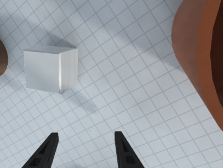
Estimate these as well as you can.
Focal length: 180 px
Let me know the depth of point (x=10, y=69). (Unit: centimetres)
17.0 cm
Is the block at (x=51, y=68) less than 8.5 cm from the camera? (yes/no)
no
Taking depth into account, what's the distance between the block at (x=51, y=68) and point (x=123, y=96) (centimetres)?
6.3 cm
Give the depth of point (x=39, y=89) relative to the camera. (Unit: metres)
0.131 m
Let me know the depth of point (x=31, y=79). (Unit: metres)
0.130 m
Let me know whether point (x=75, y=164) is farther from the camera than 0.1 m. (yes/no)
yes
